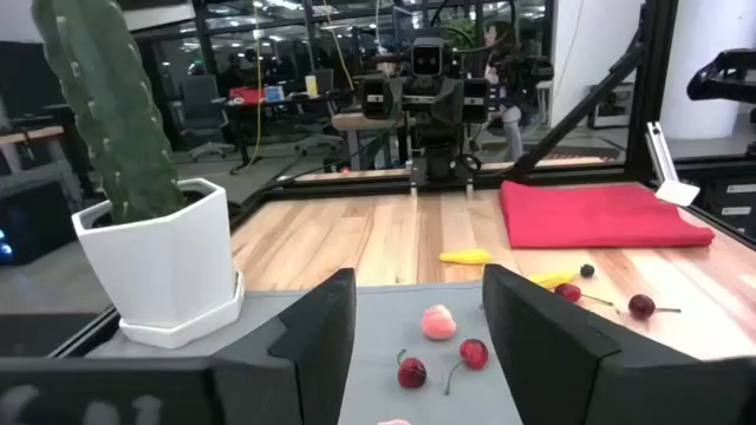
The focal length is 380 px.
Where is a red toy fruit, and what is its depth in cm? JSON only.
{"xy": [410, 376], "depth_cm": 30.7}
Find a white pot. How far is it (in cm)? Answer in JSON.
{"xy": [161, 263], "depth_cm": 34.8}
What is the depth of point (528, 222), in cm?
56.5
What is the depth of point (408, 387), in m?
0.31
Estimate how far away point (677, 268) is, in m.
0.43
